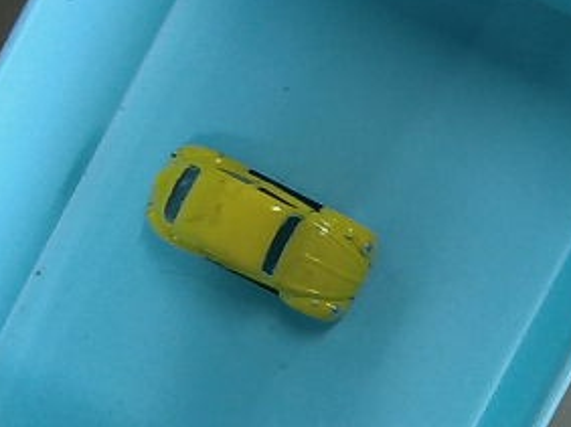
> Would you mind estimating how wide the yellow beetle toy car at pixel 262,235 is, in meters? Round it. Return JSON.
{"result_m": 0.04}
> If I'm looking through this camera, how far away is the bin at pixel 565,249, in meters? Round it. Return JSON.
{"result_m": 0.43}
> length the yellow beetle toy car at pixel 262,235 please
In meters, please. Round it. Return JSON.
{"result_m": 0.10}
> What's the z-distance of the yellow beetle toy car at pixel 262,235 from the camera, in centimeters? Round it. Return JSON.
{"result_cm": 41}
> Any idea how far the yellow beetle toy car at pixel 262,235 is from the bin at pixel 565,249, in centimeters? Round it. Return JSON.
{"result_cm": 14}
